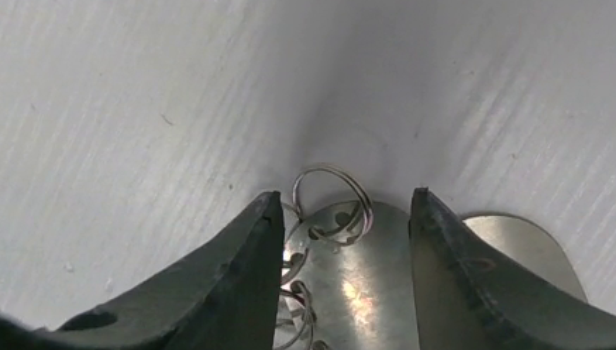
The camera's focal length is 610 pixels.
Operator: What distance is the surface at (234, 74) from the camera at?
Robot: 16.0 centimetres
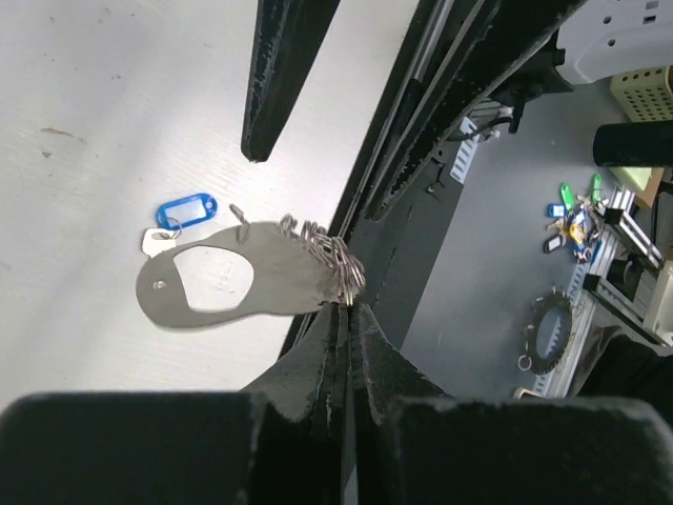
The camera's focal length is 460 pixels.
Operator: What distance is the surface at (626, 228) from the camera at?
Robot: 80.4 centimetres
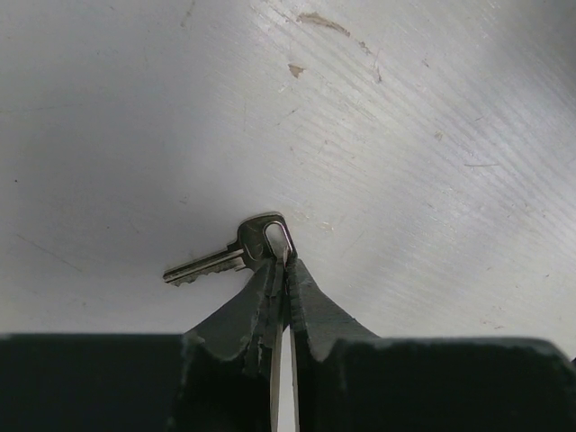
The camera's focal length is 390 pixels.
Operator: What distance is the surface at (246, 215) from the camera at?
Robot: 14.8 centimetres
